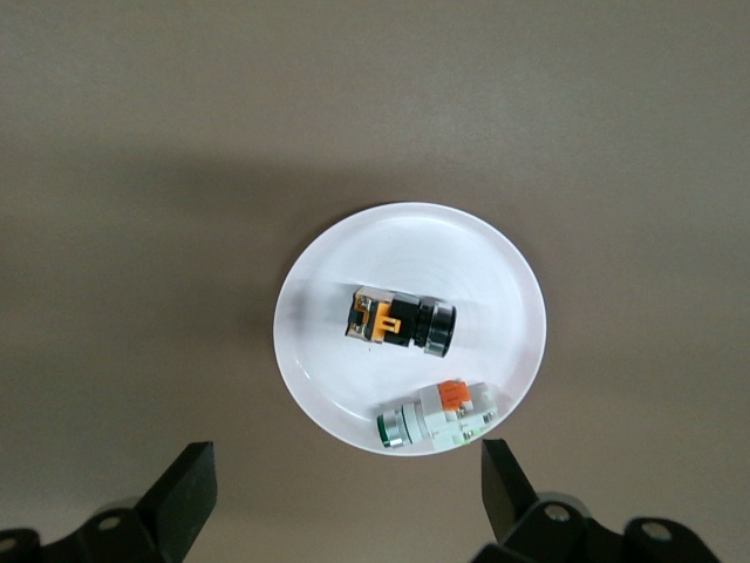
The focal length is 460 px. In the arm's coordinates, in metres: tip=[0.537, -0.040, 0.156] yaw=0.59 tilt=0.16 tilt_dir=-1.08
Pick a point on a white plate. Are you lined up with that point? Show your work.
White plate: pixel (417, 249)
Spot straight below the gripper: (361, 324)
Offset right in the image ≈ 0.037 m
Offset up in the image ≈ 0.041 m
Image right, in the arm's axes = (cos(yaw), sin(yaw)) = (cos(0.59), sin(0.59)) = (0.831, 0.556)
Image up, in the arm's axes = (-sin(yaw), cos(yaw)) = (-0.556, 0.831)
Move = offset right · image right + offset up · image up = 0.037 · (0.831, 0.556) + 0.041 · (-0.556, 0.831) = (0.008, 0.055) m
Goal = tip + move = (0.537, -0.040) + (0.008, 0.055) = (0.545, 0.015) m
Distance to move = √(0.008² + 0.055²) = 0.056 m
Lined up (within 0.02 m)? 0.056 ≥ 0.02, so no
